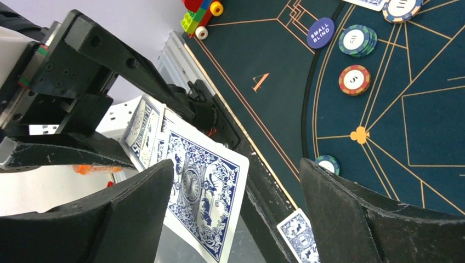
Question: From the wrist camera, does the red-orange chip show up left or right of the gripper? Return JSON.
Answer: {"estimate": "right"}

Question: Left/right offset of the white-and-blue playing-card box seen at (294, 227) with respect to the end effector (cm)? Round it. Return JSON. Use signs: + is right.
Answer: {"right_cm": 10}

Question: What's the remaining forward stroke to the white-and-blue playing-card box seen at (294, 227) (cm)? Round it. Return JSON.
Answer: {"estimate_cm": 8}

